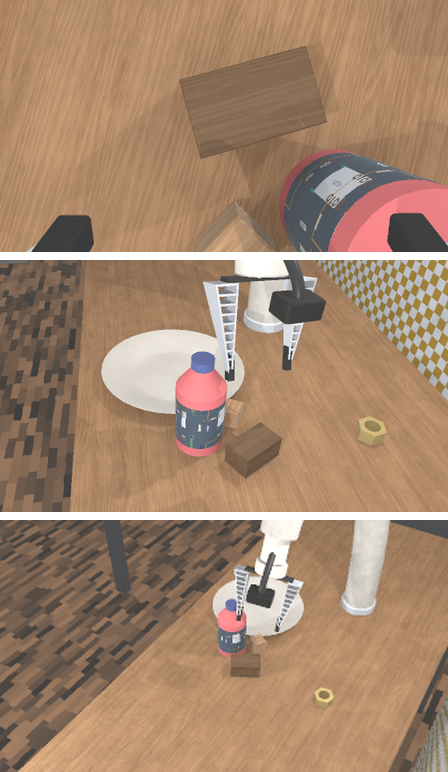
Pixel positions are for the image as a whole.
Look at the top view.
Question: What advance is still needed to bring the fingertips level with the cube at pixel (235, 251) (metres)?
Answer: 0.071 metres

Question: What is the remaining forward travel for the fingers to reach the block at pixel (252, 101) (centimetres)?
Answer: 9.1 centimetres

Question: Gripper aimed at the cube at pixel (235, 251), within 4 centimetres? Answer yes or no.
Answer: No

